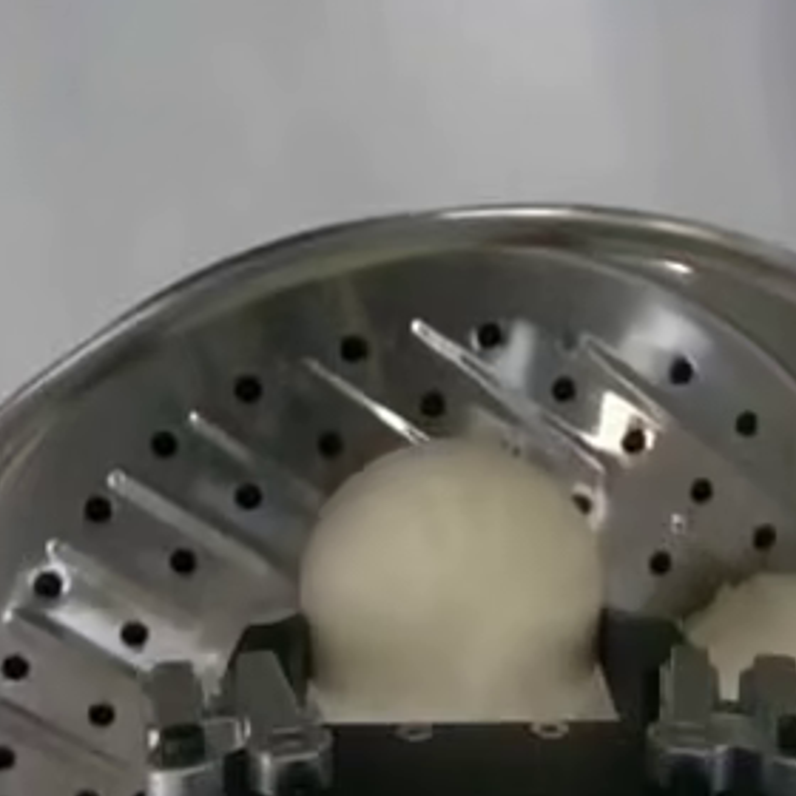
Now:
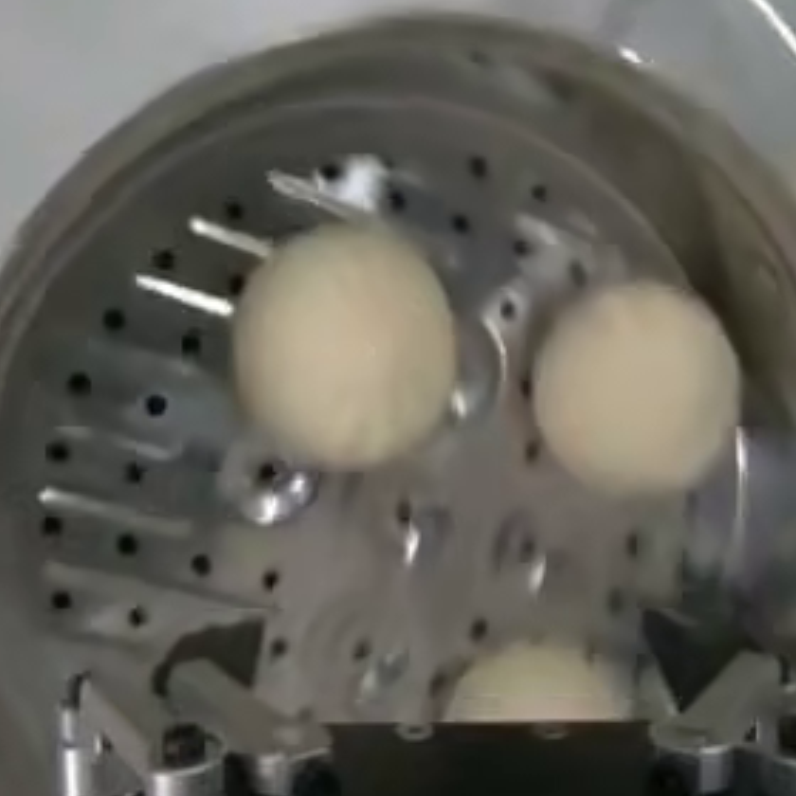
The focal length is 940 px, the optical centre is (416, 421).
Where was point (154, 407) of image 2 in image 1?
[180, 565]
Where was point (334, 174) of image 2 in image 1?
[494, 340]
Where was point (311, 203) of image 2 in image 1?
[455, 364]
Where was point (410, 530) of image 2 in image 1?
hidden
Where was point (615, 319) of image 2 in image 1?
out of view
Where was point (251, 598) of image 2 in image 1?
out of view
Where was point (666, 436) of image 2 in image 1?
out of view
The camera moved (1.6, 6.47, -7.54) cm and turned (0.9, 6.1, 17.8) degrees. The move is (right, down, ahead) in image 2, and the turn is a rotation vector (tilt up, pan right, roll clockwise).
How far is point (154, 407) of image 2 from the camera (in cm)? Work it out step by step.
Match in image 1: (180, 565)
Lens distortion: small
Corrected for the turn = (180, 565) rotated by (-0.9, -6.1, -17.8) degrees = (131, 668)
Parallax in y = 668 - 407 = 261 px
Pixels from centre = 668 - 421 = 247 px
Depth = (focal length · move down - pixels from centre · move ahead) / parallax = (940 · 6.47 - 247 · (-7.54)) / 261 = (6081.8 - (-1862.38)) / 261 = 7944.18 / 261 = 30.4 cm
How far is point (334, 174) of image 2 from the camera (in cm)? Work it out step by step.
Match in image 1: (494, 340)
Lens distortion: small
Corrected for the turn = (494, 340) rotated by (-0.9, -6.1, -17.8) degrees = (369, 350)
Parallax in y = 350 - 174 = 176 px
Pixels from centre = 350 - 421 = -71 px
Depth = (focal length · move down - pixels from centre · move ahead) / parallax = (940 · 6.47 - (-71) · (-7.54)) / 176 = (6081.8 - 535.34) / 176 = 5546.46 / 176 = 31.5 cm
